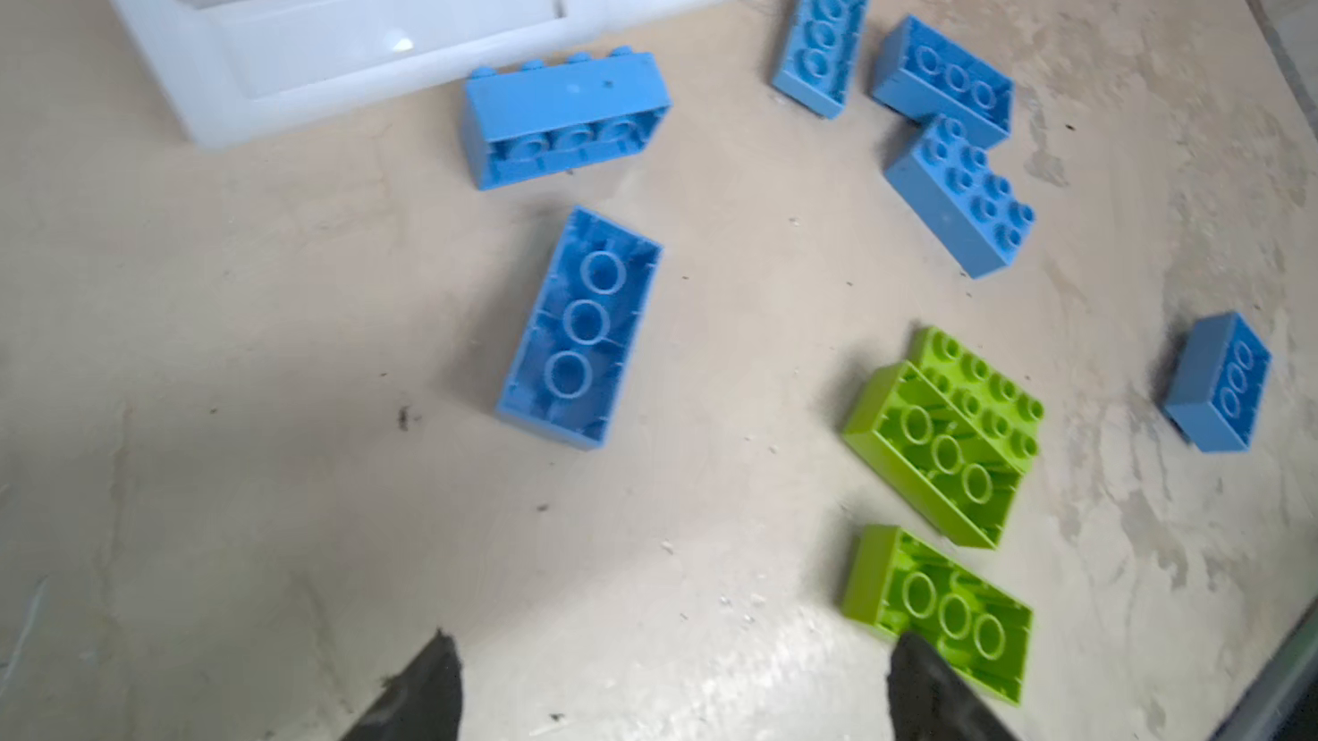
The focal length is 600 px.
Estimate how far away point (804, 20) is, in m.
0.27
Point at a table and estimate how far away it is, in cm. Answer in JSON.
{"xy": [128, 355], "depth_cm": 15.6}
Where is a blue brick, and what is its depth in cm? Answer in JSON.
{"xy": [579, 328], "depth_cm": 18.6}
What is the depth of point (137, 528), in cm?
14.8
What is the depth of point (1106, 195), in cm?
33.3
